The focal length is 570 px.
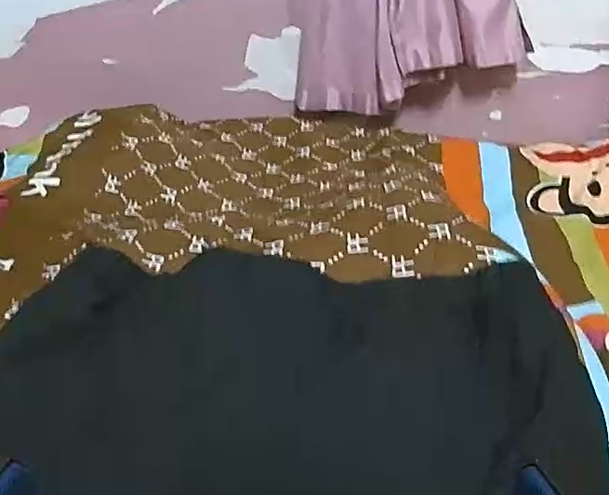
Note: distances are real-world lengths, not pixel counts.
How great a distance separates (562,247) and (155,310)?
64.4 cm

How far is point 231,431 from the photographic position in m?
0.367

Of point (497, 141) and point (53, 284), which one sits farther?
point (497, 141)

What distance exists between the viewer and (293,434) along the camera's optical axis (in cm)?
36.6

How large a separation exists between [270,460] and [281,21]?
3.474ft

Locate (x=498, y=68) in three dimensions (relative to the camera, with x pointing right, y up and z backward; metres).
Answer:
(0.438, 0.408, -1.197)

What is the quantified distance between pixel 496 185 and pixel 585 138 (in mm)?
450

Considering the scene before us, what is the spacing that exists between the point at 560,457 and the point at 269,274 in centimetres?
28.6

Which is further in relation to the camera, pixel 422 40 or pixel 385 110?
pixel 385 110

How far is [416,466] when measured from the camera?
13.84 inches

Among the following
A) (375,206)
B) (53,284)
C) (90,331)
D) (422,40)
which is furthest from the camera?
(422,40)

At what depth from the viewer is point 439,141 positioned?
3.529 feet

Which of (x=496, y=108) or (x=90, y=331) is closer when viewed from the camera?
(x=90, y=331)

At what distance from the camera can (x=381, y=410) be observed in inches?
15.13

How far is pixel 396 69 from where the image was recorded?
43.44 inches

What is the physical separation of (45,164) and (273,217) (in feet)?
1.590

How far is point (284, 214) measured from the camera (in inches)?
34.65

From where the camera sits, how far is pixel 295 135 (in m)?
1.141

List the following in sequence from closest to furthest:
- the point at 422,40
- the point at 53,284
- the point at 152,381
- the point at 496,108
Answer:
the point at 152,381 → the point at 53,284 → the point at 422,40 → the point at 496,108

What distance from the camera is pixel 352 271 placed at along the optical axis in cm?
68.2

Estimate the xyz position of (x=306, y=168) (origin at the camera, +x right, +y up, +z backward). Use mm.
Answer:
(4, 142, -1029)

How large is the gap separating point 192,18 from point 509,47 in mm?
690

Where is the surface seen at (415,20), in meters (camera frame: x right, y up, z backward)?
(0.225, 0.457, -1.075)
